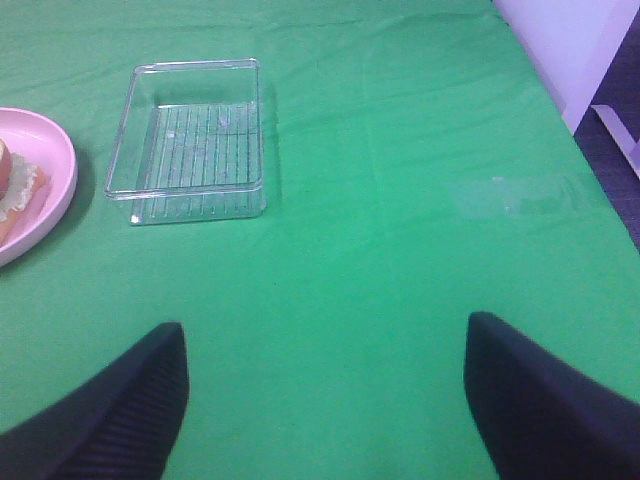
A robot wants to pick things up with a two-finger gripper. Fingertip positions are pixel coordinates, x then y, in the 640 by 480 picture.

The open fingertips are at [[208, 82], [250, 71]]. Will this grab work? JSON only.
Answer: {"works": false, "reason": "finger_hits_object"}

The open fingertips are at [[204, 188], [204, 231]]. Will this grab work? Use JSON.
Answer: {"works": true}

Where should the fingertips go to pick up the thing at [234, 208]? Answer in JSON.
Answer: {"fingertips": [[110, 136], [159, 131]]}

